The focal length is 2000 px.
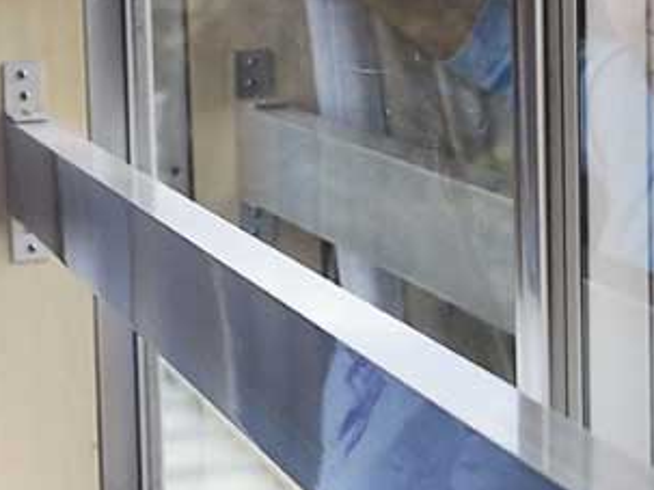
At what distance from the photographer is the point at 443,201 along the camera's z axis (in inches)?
42.3

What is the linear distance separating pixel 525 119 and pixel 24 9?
1.15 m

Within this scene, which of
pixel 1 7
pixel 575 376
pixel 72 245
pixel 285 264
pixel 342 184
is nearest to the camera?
pixel 575 376

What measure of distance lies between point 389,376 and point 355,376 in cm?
4

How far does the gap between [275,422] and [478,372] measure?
188 mm

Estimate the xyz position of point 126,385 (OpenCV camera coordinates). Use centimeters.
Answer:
(-21, 14, 205)

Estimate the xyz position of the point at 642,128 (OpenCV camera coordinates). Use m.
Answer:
(0.13, -0.05, 0.82)

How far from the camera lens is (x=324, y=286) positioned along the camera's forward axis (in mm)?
1017

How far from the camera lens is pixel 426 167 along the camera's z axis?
1.11 m

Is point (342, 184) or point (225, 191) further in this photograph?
point (225, 191)

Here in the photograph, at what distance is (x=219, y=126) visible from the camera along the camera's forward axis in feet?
5.52

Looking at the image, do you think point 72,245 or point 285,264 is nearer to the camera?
point 285,264

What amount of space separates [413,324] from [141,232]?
26 cm

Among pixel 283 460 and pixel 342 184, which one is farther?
pixel 342 184

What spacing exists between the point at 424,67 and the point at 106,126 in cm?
90

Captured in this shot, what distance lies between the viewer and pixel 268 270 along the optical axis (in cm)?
106

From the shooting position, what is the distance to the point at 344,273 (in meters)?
1.27

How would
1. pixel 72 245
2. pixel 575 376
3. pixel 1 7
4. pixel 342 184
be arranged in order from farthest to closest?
pixel 1 7 > pixel 72 245 > pixel 342 184 > pixel 575 376

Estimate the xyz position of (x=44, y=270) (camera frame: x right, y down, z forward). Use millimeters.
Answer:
(-284, 26, 1995)

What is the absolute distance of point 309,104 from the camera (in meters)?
1.39

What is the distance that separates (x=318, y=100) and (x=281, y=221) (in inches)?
5.0

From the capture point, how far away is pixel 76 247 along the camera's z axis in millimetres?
1587

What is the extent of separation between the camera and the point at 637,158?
2.71 feet
